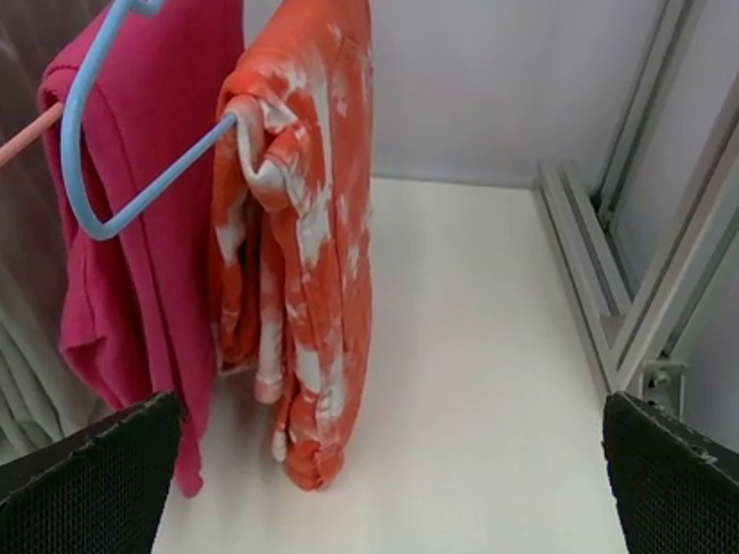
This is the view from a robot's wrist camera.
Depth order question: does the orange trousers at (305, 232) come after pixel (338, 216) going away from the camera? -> No
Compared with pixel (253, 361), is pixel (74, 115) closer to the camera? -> Yes
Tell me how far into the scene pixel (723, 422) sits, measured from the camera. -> 49.1 cm
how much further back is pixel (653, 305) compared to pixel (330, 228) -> 12.1 cm
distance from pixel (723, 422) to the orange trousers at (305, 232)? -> 35.4 cm
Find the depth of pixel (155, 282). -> 33.2 cm
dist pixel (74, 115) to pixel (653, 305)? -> 42.2 cm
